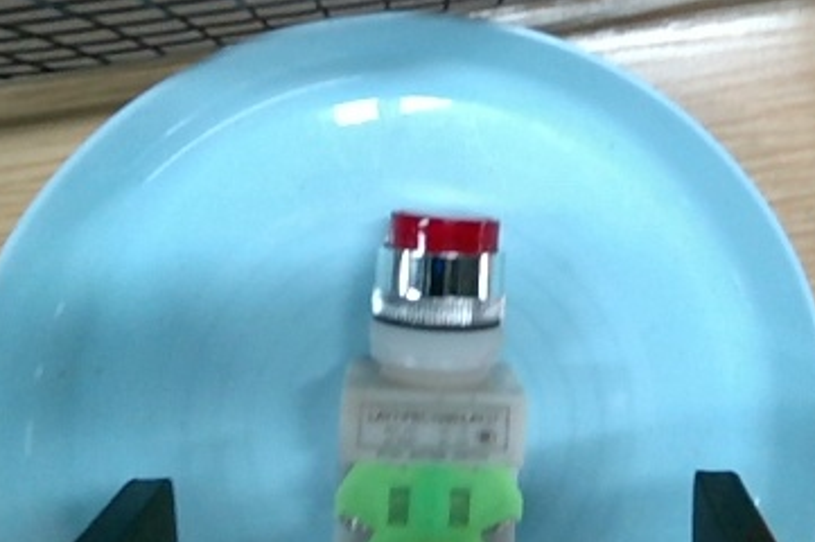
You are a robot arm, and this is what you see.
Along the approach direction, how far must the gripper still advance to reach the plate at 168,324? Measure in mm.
33
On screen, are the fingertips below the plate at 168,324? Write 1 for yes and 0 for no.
1
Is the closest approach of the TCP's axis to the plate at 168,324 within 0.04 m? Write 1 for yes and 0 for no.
0
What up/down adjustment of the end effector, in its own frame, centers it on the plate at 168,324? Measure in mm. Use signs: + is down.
-23
